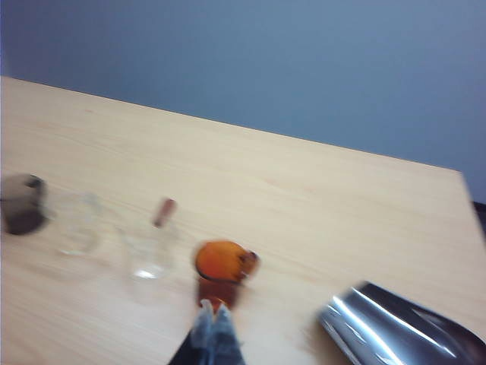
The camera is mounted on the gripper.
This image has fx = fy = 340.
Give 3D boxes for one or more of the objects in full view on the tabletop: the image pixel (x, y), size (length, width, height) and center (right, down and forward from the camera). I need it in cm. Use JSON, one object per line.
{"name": "orange glass mug", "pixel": [222, 267], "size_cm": [6.0, 5.6, 6.0], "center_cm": [-2.2, 10.8, 38.3]}

